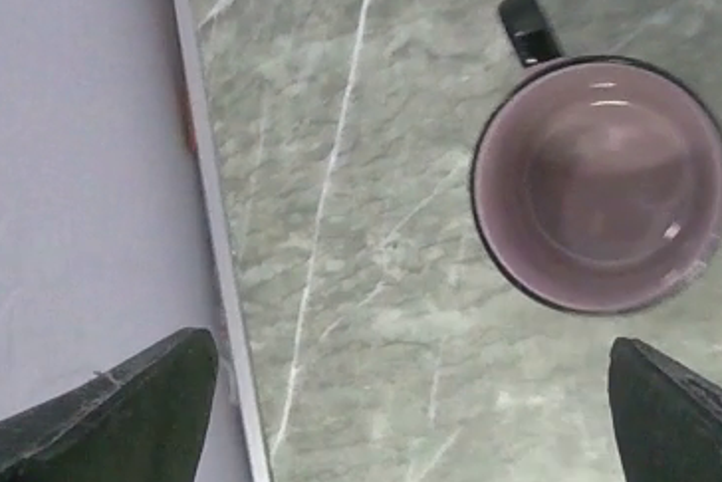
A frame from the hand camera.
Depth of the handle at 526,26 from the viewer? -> ~27.7 centimeters
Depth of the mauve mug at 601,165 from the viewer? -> ~34.8 centimeters
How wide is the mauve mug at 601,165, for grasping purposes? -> ~8.8 centimeters
